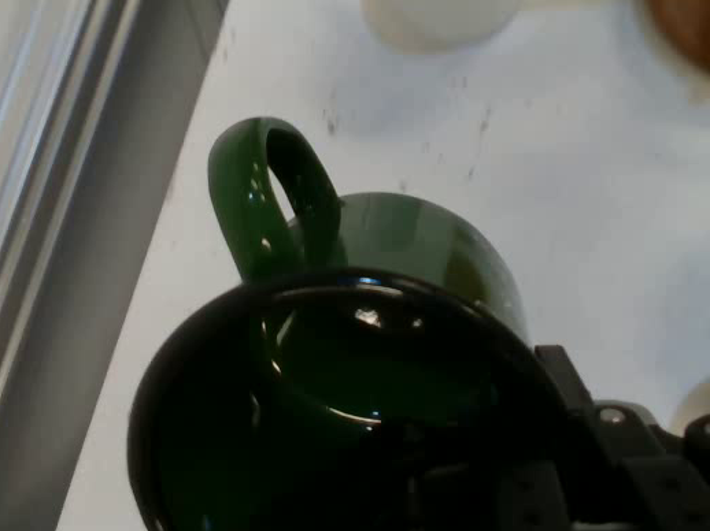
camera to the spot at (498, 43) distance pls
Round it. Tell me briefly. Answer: The spot at (498, 43) sits 19 inches from the camera.
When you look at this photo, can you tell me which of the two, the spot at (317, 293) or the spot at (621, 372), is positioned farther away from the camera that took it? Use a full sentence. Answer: Of the spot at (317, 293) and the spot at (621, 372), the one with the larger depth is the spot at (621, 372).
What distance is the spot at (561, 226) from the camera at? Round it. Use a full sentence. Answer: Looking through the camera, the spot at (561, 226) is about 18 inches away.
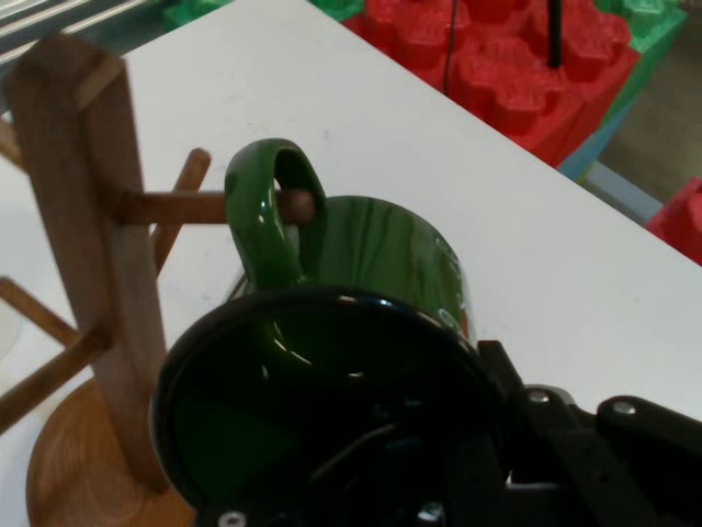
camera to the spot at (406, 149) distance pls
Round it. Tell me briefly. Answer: The spot at (406, 149) sits 24 inches from the camera.
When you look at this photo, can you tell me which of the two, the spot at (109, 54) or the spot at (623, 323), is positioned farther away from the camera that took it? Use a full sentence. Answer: Of the spot at (109, 54) and the spot at (623, 323), the one with the larger depth is the spot at (623, 323).
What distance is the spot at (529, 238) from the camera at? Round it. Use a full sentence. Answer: Looking through the camera, the spot at (529, 238) is about 23 inches away.
